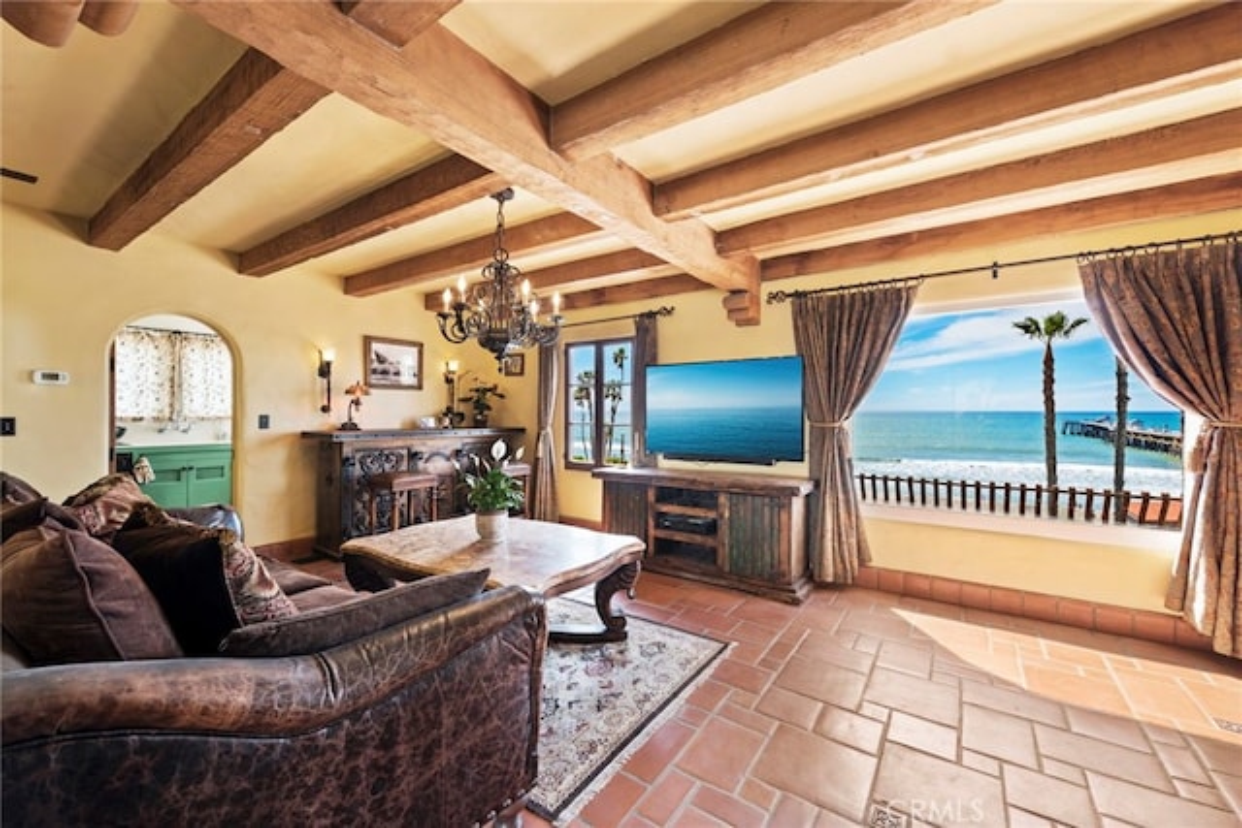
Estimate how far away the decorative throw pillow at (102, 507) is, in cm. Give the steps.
Opposite edges: (80, 524), (135, 481)
Physical size ≈ 27.9 cm
Size in the image = √((135 − 80)² + (524 − 481)²) = 70 px
Focal length ≈ 500 px
Distance from the camera = focal length × physical size / size in the image = 500 × 27.9 / 70 = 199.3 cm
